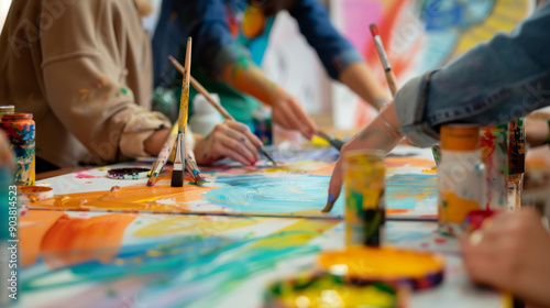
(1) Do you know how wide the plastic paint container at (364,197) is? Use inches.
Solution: roughly 1.5 inches
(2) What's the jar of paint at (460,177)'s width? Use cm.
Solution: roughly 5.0 centimetres
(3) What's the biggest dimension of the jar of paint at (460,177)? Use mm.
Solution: roughly 119 millimetres
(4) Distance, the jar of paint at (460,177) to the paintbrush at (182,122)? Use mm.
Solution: roughly 465 millimetres
